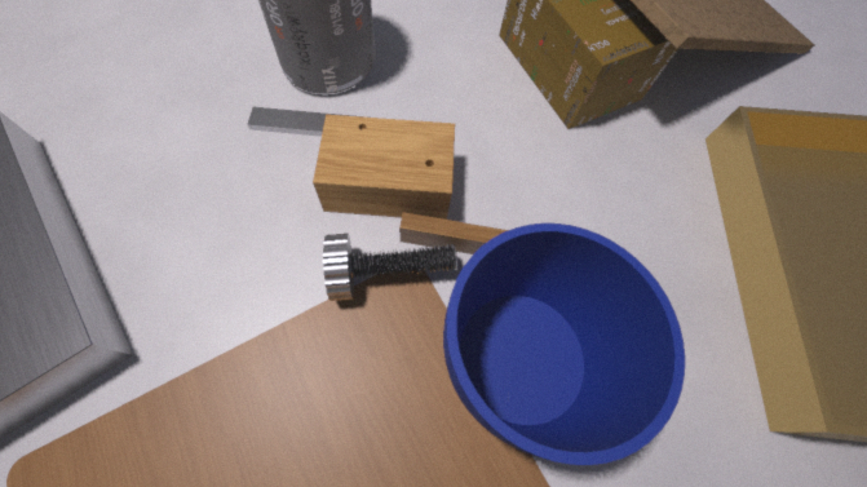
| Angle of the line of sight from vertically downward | 21° |
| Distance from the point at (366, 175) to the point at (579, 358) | 16.2 centimetres |
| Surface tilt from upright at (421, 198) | 0° |
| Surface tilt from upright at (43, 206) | 1° |
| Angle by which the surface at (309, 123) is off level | 2° |
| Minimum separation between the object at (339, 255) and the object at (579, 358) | 1.5 centimetres |
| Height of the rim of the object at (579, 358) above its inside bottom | 7.9 centimetres |
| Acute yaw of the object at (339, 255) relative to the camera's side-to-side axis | 6° |
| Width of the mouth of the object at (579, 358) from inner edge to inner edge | 9.0 centimetres |
